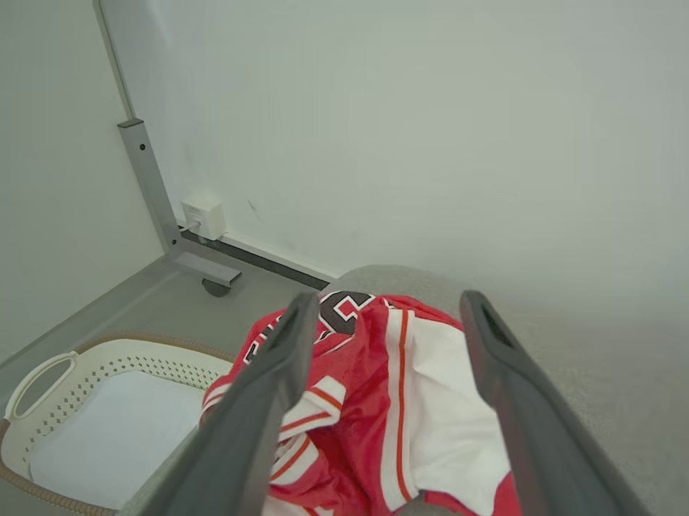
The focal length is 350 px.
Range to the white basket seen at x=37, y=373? 50.4 centimeters
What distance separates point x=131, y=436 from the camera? 53.9 centimeters
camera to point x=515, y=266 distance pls 57.2 centimeters
